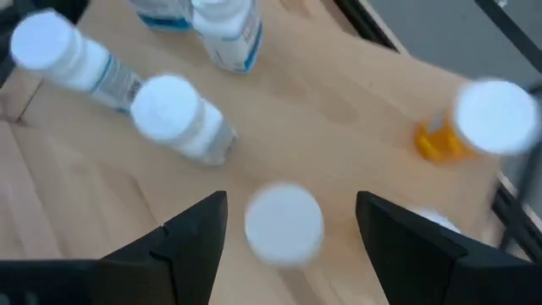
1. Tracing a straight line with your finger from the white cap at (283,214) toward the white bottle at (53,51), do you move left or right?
left
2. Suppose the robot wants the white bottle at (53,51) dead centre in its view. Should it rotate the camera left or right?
left
